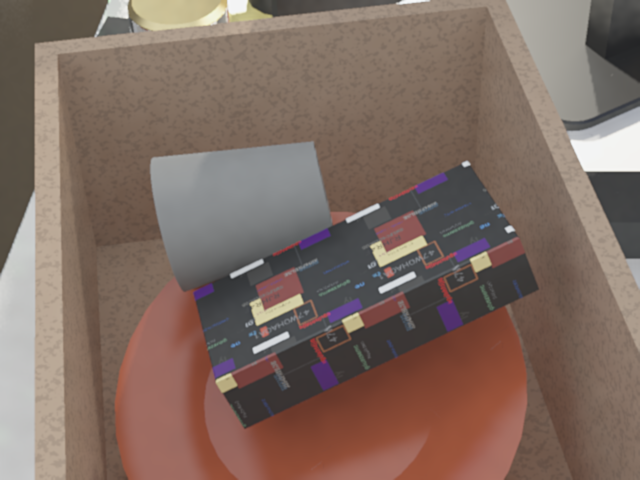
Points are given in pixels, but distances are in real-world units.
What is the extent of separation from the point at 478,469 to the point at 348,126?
0.279 m

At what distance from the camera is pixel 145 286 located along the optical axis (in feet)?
2.953

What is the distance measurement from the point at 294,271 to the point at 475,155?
25.0 cm

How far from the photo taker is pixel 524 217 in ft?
2.662

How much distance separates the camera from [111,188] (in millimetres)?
895

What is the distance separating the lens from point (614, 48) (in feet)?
3.474

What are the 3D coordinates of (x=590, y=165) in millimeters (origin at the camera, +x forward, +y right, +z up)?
(983, 203, 56)

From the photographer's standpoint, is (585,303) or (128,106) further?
(128,106)

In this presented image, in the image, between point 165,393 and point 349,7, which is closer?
point 165,393

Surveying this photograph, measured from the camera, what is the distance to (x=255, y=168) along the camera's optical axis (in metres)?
0.734

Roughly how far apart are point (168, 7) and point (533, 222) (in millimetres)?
329

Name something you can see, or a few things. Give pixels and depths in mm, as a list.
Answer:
- cup (236, 207): 726 mm

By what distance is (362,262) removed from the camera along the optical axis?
704 mm

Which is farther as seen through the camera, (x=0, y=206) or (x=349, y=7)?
(x=0, y=206)

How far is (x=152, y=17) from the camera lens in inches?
37.20

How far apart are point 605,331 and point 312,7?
0.339 m

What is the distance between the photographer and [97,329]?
0.852m

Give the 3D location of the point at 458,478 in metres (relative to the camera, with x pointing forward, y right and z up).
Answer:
(0.707, 0.075, -0.128)
